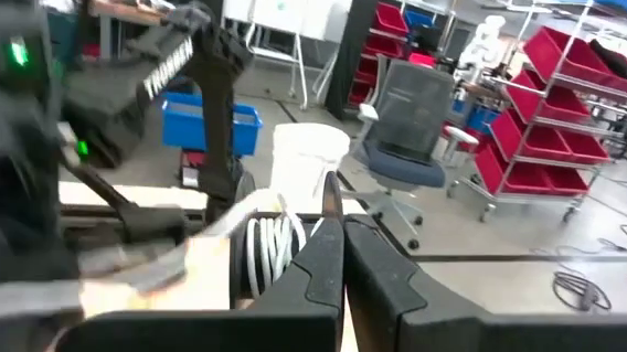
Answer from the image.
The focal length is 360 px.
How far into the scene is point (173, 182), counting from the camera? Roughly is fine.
Point (173, 182) appears at a camera distance of 2.4 m.

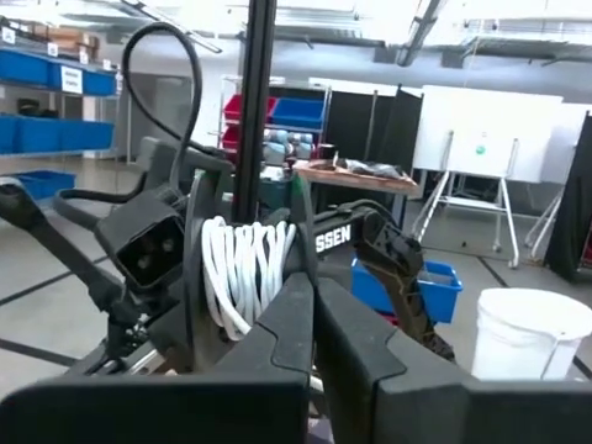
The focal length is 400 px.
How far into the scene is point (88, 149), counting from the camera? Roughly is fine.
Point (88, 149) appears at a camera distance of 4.1 m.

